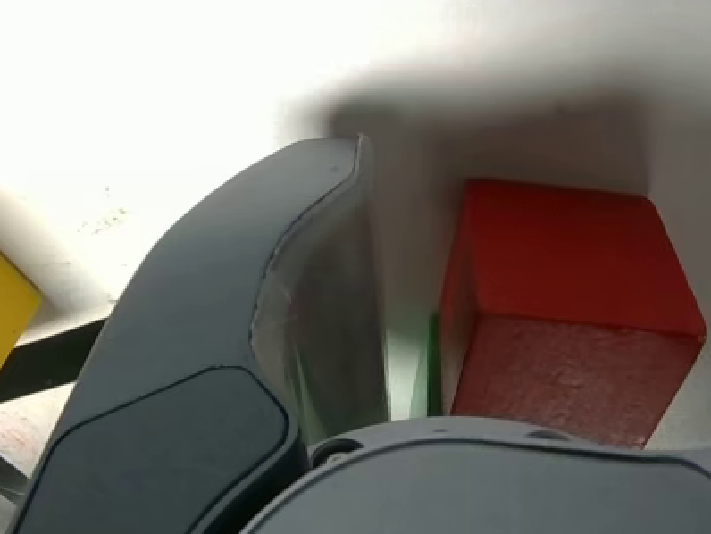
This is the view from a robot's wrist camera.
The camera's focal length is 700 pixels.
Locate the red cube and estimate the distance from the camera (centimetres). (Use none if it's out of view.) Answer: 572,308, 12.2 cm
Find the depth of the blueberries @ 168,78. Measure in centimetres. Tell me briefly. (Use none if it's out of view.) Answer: none
